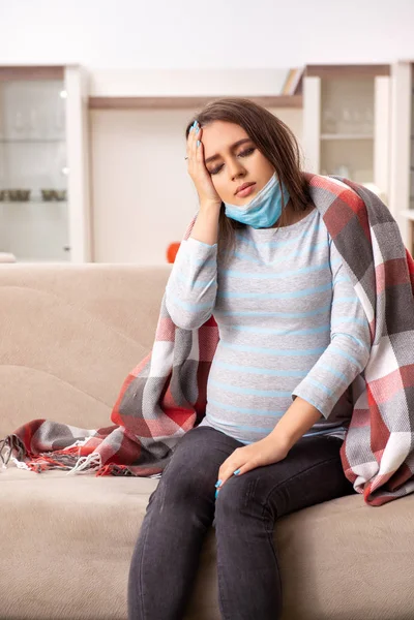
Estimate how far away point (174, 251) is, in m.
4.633
